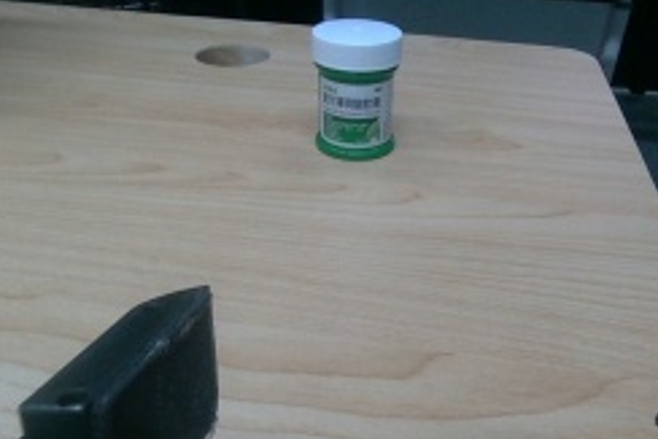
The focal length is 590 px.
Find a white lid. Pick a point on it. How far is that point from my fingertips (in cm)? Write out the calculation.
Where the fingertips would meet: at (427, 340), depth ≈ 11.2 cm
White lid: at (357, 47), depth ≈ 24.4 cm
Ahead = object depth - fingertip depth = 24.4 - 11.2 = 13.2 cm
Right of the fingertips ≈ -1.9 cm
Down from the fingertips ≈ -11.3 cm
Total distance = √(ahead² + right² + down²) = √(13.2² + (-1.9)² + (-11.3)²) = 17.5 cm
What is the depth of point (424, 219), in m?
0.241
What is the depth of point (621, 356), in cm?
18.4
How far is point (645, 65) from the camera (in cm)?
187.8
